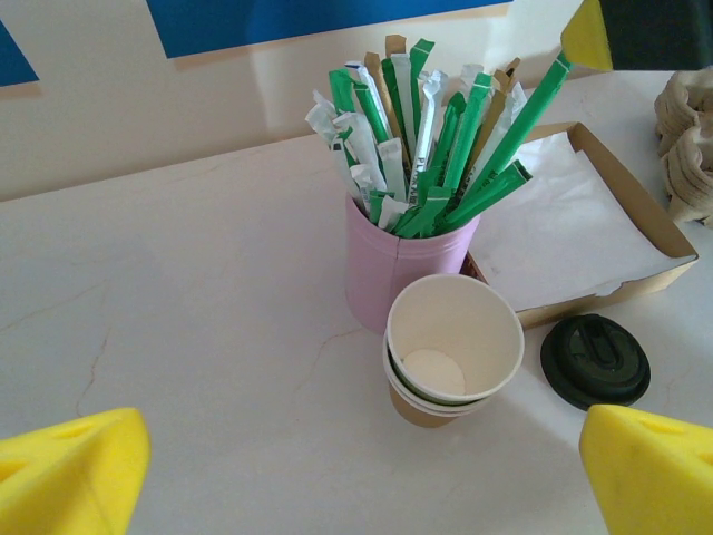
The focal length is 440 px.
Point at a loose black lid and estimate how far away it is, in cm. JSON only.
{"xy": [596, 359], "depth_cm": 37.9}
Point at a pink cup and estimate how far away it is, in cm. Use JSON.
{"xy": [407, 273], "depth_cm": 32.8}
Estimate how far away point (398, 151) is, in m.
0.28
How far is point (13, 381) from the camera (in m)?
0.39
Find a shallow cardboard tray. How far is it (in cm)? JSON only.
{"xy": [607, 292], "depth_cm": 39.6}
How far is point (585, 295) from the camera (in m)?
0.39
